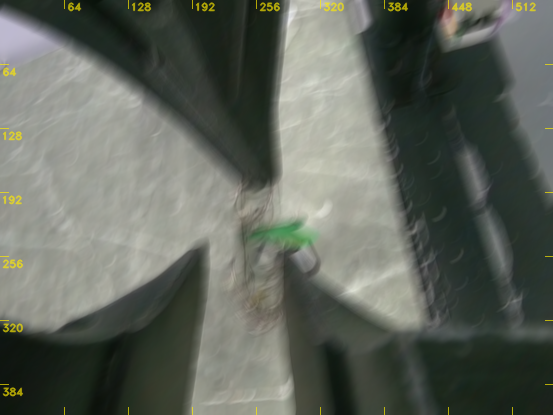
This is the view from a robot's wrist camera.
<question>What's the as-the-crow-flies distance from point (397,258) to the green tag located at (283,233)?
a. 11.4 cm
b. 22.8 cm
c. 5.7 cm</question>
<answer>b</answer>
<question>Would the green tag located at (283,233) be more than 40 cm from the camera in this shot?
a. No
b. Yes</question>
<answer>a</answer>
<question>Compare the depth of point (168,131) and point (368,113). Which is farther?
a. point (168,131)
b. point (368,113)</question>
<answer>a</answer>
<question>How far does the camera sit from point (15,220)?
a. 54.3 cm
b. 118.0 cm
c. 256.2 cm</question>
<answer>a</answer>
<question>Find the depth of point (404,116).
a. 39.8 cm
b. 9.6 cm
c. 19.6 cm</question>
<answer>a</answer>
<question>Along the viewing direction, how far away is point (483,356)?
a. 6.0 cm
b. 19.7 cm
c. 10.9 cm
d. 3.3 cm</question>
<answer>d</answer>
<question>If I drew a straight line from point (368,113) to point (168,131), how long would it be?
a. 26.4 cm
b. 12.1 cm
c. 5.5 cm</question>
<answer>a</answer>
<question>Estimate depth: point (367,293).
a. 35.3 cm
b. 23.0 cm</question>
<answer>a</answer>
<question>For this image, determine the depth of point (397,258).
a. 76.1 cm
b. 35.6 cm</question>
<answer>b</answer>
